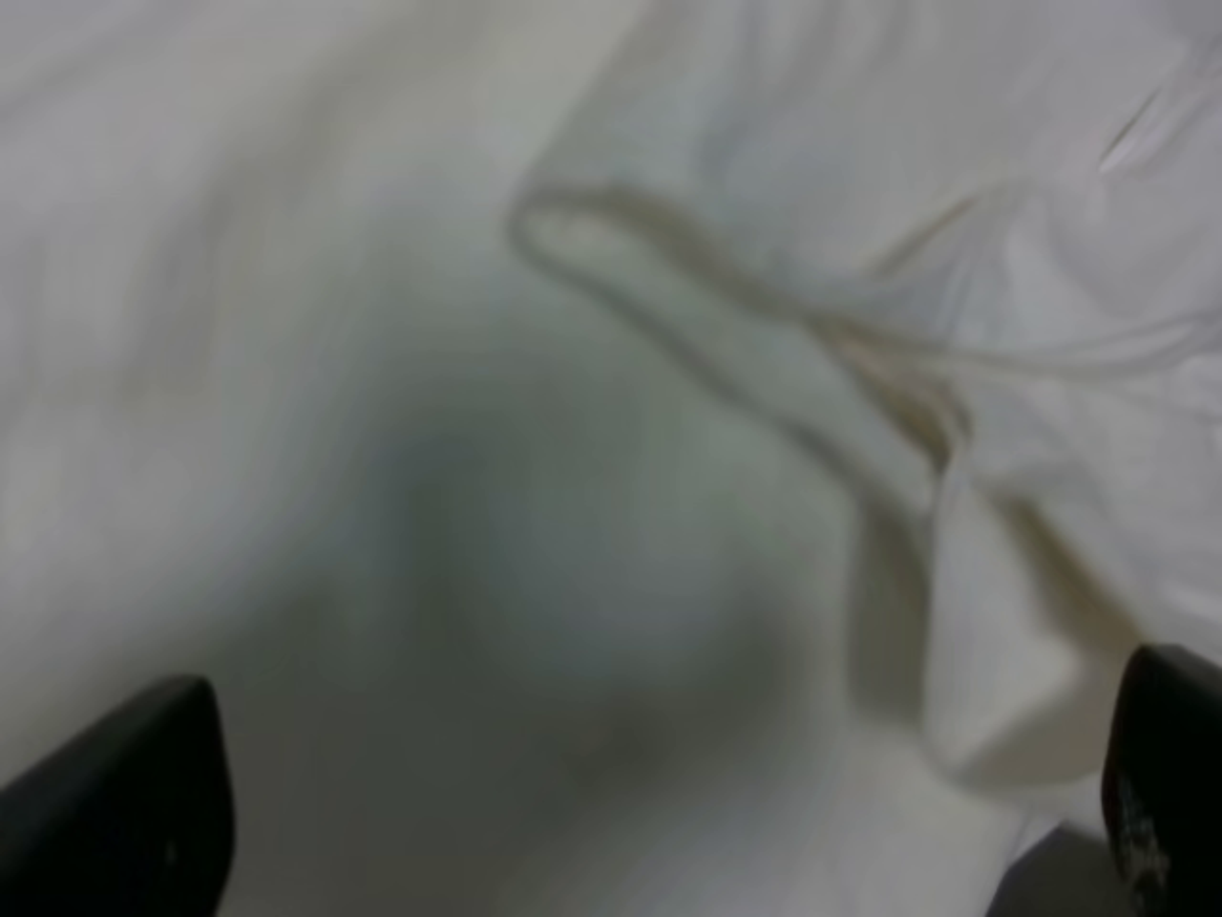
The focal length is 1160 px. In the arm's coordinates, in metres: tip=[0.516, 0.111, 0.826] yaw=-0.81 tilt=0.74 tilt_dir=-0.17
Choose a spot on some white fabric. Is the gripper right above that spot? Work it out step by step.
White fabric: at (287, 329)
Where the gripper would land: (307, 646)
Error right in the image ≈ -0.002 m
Error up in the image ≈ 0.056 m
Image right, in the arm's axes = (cos(yaw), sin(yaw)) = (cos(-0.81), sin(-0.81)) = (0.689, -0.724)
Image up, in the arm's axes = (-sin(yaw), cos(yaw)) = (0.724, 0.689)
Move = error right * image right + error up * image up = -0.002 * (0.689, -0.724) + 0.056 * (0.724, 0.689) = (0.039, 0.040) m
Target = tip + move = (0.516, 0.111) + (0.039, 0.040) = (0.555, 0.151) m
Distance to move = sqrt(0.039^2 + 0.040^2) = 0.056 m
Lined up (within 0.02 m)? 0.056 >= 0.02, so no
